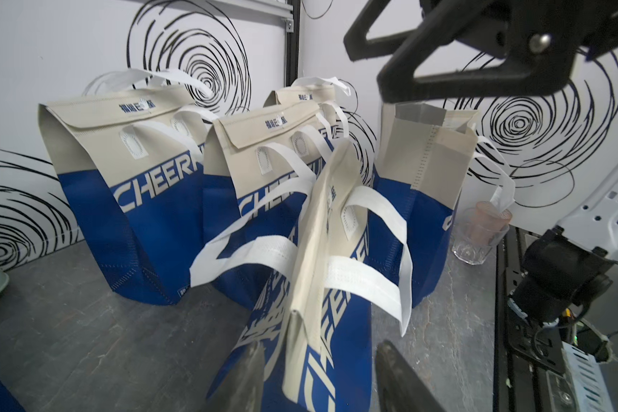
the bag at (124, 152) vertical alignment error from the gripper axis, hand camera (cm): 2.2 up
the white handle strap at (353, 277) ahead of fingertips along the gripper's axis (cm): 6.4
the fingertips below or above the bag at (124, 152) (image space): below
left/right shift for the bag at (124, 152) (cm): 23.1 left
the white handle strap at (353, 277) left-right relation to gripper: right
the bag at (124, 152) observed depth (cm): 28.5
